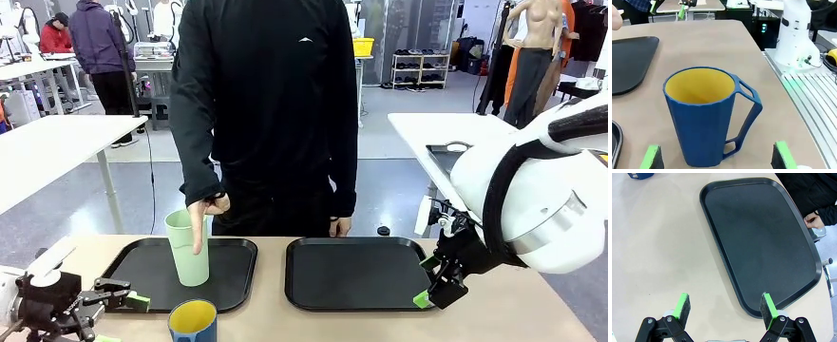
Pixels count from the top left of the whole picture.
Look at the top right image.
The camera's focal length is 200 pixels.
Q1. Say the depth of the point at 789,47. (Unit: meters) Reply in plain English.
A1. The point at 789,47 sits 0.761m from the camera.

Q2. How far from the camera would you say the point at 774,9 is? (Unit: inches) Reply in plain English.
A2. Seen from the camera, the point at 774,9 lies at a depth of 77.5in.

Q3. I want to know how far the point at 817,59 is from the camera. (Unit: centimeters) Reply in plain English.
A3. Looking through the camera, the point at 817,59 is about 79.3cm away.

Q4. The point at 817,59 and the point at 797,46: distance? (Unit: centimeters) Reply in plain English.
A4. The segment joining the point at 817,59 and the point at 797,46 has a length of 12.6cm.

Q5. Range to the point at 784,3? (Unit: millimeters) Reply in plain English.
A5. Looking through the camera, the point at 784,3 is about 722mm away.

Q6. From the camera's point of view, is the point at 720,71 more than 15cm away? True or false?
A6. True

